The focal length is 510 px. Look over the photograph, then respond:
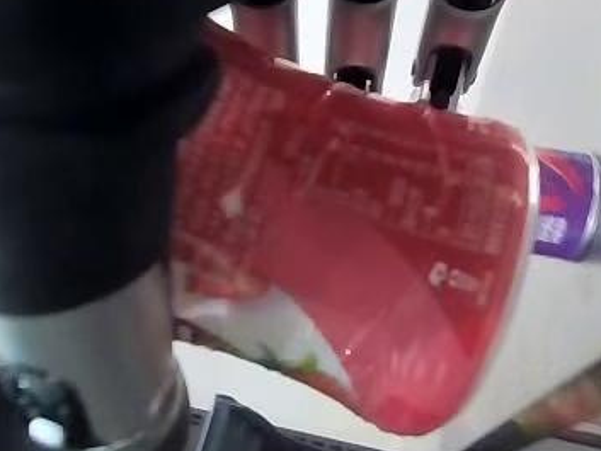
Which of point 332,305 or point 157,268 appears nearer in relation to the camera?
point 157,268

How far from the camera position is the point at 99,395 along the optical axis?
7.6 cm

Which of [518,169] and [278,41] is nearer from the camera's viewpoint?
[518,169]

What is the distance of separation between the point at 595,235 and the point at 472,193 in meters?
0.242

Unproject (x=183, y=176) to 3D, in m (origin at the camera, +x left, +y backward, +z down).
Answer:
(0.021, -0.091, -0.009)

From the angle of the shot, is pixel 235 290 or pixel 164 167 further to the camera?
pixel 235 290

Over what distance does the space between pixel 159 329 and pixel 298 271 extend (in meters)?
0.027

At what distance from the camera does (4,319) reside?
64 mm

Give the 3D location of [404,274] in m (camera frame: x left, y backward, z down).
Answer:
(-0.018, -0.093, 0.009)

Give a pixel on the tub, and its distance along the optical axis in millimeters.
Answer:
(380, 273), 93 millimeters

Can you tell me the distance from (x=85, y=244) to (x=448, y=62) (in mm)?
105

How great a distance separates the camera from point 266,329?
9.5 centimetres

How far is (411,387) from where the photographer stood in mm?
95

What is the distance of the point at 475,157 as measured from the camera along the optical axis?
0.312 feet

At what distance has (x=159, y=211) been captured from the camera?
0.065 metres

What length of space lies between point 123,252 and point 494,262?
63mm

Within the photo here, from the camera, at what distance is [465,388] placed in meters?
0.096

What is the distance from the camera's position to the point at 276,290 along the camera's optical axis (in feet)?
0.305
